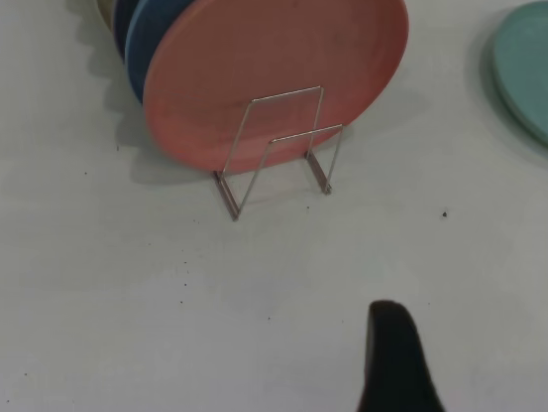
depth from camera for the point at x=262, y=76
Measure in centimetres.
44.8cm.
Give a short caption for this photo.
Colorful plates in a wire rack
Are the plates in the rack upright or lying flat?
Upright, leaning slightly
When you look at this photo, can you tell me which of the two, the rack near x=318, y=172 or the point at x=220, y=330, is positioned farther away from the camera that took it?
The rack near x=318, y=172.
distance from camera to the point at x=478, y=75? Measure in centimetres.
61.3cm.
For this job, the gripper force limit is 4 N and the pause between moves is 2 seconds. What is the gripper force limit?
The gripper force limit is 4 N.
Checking: how far is the point at x=383, y=35 from my camera right now? Measure in centimetres.
44.2cm.
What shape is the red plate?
Round
